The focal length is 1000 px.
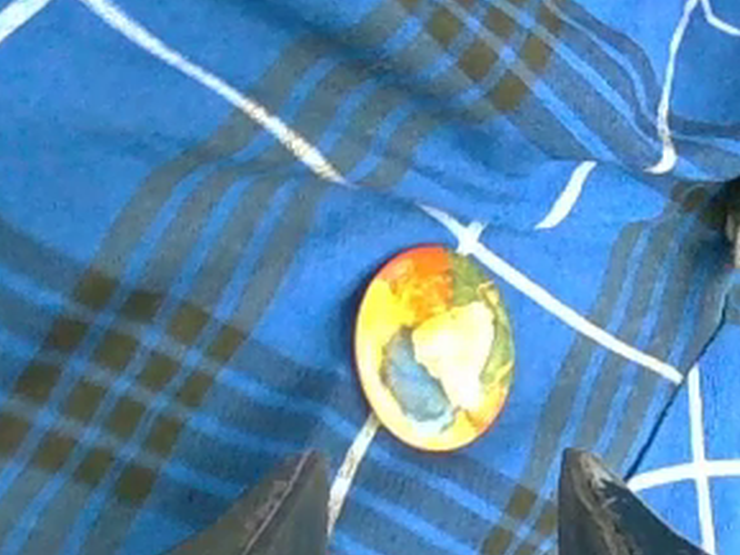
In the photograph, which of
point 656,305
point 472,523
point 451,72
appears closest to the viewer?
point 451,72

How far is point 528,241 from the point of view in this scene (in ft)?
0.753

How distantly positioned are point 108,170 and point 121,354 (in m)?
0.033

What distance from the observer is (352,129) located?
192mm

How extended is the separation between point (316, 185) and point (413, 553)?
0.079 metres

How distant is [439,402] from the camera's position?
212 millimetres

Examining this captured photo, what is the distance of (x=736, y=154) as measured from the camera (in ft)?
0.724

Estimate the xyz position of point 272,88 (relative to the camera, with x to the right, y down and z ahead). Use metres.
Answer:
(-0.017, -0.034, 0.187)

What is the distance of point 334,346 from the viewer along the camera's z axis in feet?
0.673

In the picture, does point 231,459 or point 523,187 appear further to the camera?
point 523,187

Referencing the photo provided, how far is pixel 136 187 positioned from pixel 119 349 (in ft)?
0.097

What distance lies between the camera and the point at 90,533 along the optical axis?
0.587ft

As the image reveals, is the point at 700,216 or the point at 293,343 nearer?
the point at 293,343

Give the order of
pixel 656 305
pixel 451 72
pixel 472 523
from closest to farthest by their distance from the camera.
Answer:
pixel 451 72, pixel 472 523, pixel 656 305

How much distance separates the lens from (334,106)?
0.191 m

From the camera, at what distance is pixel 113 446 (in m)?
0.183

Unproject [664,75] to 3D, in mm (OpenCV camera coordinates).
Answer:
(67, -46, 226)

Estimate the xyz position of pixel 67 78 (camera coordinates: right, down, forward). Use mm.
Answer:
(-52, -34, 177)

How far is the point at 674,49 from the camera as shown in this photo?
0.233 meters

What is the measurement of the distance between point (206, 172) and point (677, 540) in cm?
11.8

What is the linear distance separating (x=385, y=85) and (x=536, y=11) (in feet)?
0.111

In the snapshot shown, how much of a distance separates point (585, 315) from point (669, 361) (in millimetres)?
25
